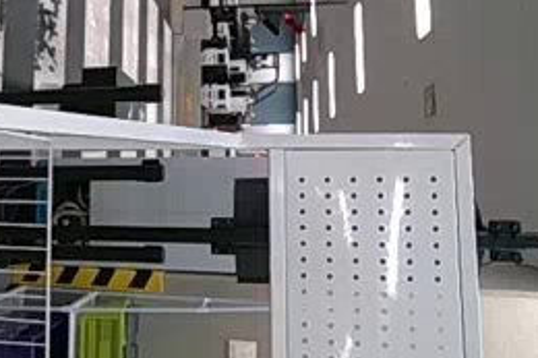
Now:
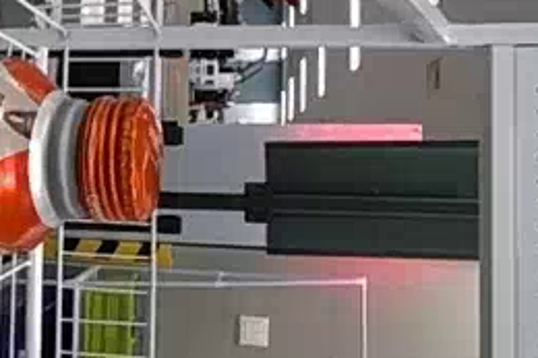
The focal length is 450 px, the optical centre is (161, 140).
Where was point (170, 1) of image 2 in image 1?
[178, 31]
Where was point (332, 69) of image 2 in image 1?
[341, 91]
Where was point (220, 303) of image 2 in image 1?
[210, 327]
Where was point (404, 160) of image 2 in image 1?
hidden
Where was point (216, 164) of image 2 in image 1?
[203, 195]
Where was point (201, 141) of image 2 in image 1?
[184, 176]
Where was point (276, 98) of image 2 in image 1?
[291, 119]
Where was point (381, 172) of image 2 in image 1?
hidden
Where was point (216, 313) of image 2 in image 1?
[206, 337]
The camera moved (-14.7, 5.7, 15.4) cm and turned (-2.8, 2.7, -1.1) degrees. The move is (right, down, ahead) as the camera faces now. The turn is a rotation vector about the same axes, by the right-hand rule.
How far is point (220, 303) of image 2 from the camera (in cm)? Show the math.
In image 1: (210, 327)
Lens distortion: small
Corrected for the turn = (210, 327) rotated by (2.8, -2.7, 1.1) degrees = (185, 302)
Shift in x = 185 - 220 = -35 px
Pixels from centre = 185 - 161 = 24 px
Depth = (focal length * move right - pixels from centre * move ahead) / shift = (450 * (-14.7) - 24 * 15.4) / (-35) = (-6615 - 369.6) / (-35) = -6984.6 / (-35) = 199.6 cm
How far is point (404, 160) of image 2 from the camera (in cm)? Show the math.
In image 1: hidden, so can't triangulate
Depth ≈ 121.6 cm
